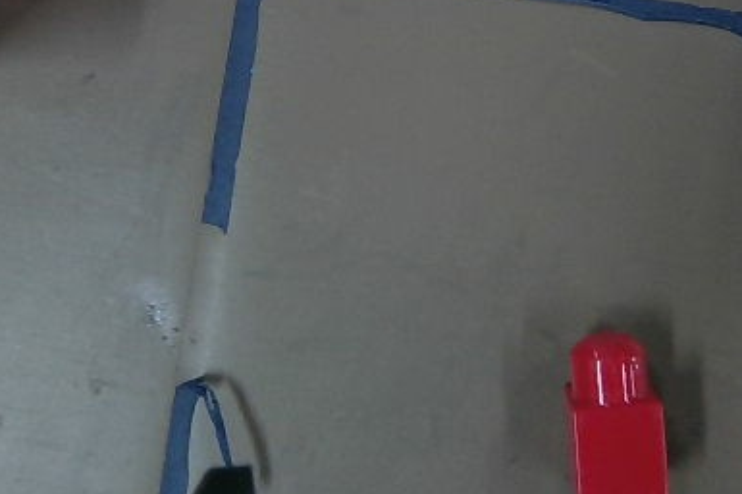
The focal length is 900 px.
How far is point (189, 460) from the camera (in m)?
0.339
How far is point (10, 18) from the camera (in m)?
0.336
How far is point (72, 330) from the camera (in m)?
0.339
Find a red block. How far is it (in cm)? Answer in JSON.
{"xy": [617, 440], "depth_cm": 30.3}
